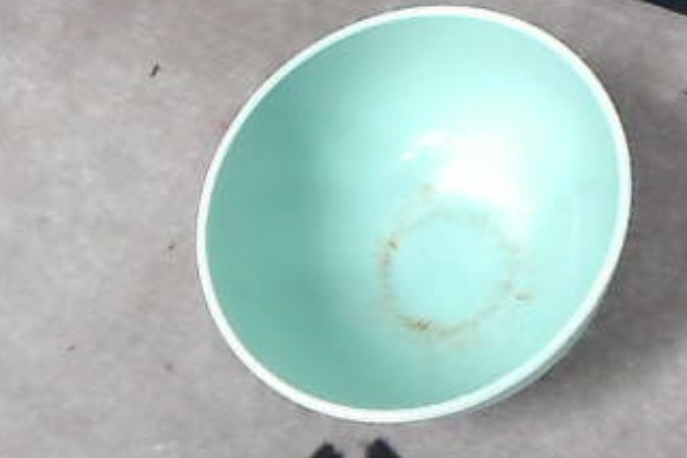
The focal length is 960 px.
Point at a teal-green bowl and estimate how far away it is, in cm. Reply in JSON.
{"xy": [414, 208], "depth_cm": 31.7}
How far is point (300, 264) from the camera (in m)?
0.308
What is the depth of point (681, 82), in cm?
30.2
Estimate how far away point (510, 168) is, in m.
0.307
